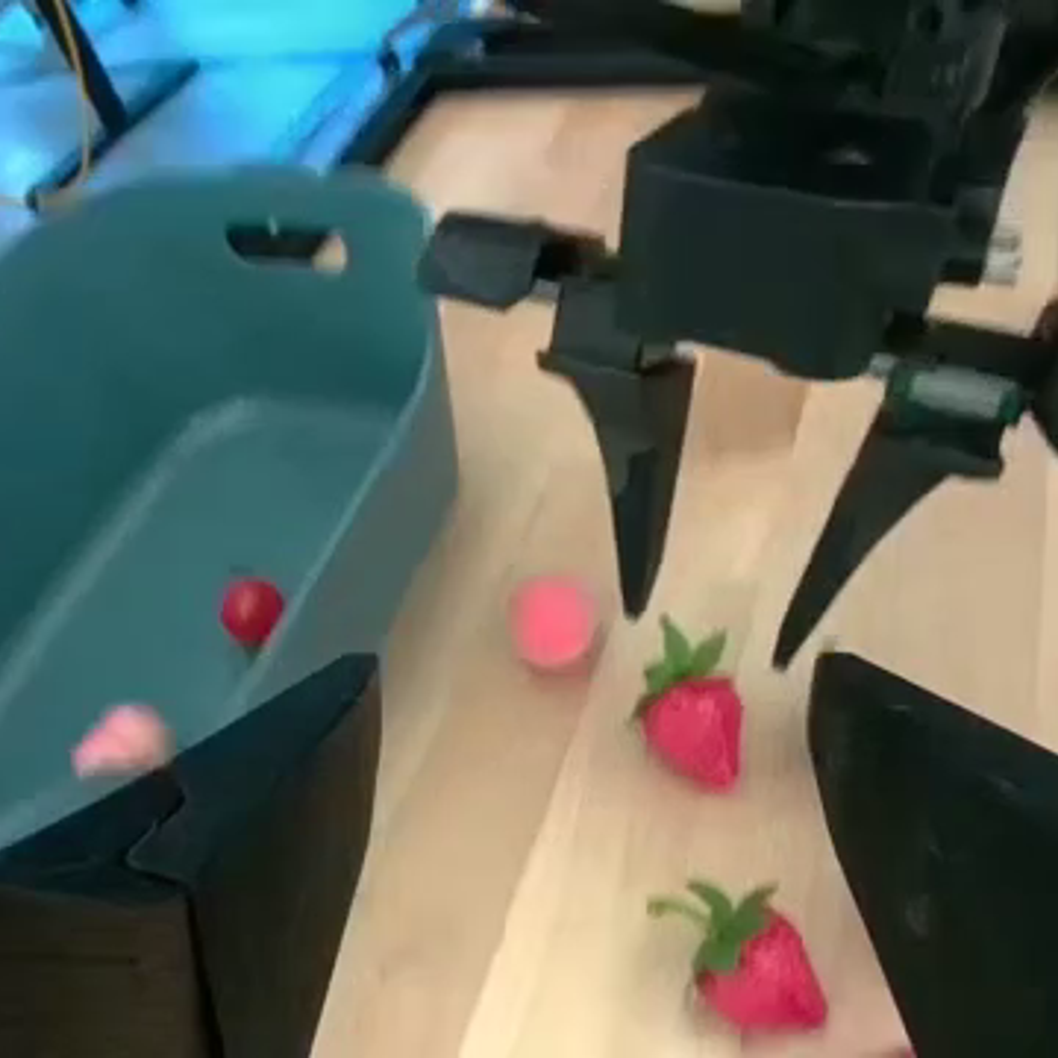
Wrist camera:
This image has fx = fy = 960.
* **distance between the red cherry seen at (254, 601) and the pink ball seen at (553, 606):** 0.118 metres
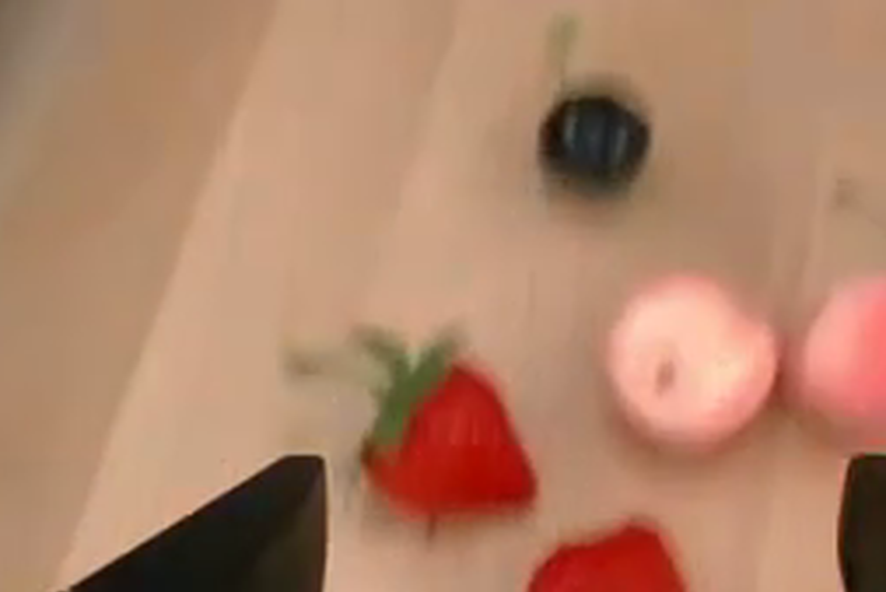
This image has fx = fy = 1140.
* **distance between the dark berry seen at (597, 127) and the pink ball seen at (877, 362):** 0.078 metres
